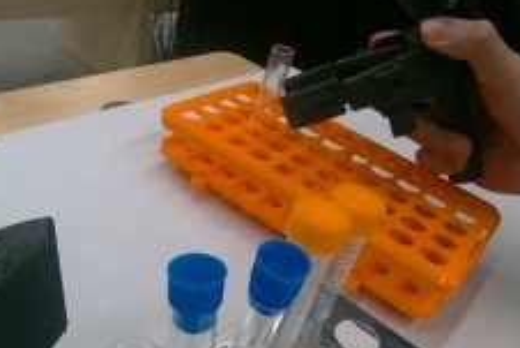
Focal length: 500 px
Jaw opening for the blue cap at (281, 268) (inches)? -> roughly 0.6 in
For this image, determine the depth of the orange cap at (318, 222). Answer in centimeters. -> roughly 16.3 cm
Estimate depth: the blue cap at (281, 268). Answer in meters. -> roughly 0.141 m
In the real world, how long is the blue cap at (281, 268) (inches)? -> roughly 0.8 in
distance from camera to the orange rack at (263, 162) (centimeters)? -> roughly 34.6 cm
